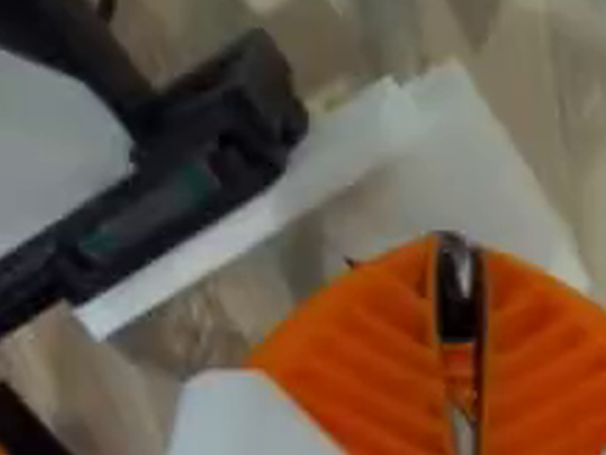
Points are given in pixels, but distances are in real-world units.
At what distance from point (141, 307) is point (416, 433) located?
7.0 centimetres

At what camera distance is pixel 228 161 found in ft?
0.629

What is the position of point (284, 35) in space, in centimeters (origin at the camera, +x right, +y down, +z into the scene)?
(-0.6, -7.0, 37.8)

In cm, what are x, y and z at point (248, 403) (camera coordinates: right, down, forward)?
(-0.8, 2.6, 15.6)

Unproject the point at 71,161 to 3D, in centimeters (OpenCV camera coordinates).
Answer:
(-3.9, -1.1, 18.3)

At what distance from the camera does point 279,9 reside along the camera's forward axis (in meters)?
0.375

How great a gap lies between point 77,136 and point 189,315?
239mm

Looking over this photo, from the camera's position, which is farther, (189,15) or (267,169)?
(189,15)

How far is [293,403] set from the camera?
15.6 cm

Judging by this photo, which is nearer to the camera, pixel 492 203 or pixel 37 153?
pixel 37 153

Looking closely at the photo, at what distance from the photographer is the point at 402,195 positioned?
20.4 centimetres

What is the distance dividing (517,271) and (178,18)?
9.20 inches

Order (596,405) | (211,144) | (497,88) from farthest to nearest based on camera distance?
1. (497,88)
2. (211,144)
3. (596,405)

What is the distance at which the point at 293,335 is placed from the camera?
0.172 meters

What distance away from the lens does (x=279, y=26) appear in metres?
0.377

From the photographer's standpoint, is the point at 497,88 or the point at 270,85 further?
the point at 497,88

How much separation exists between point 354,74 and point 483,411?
23.5 centimetres

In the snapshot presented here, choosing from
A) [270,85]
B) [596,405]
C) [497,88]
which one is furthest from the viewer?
[497,88]

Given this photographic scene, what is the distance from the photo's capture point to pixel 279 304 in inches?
16.32

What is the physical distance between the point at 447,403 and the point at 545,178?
238 millimetres

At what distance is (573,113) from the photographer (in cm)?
37.7

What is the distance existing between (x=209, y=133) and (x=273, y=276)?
22.1 centimetres

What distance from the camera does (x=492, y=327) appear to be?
0.171 metres
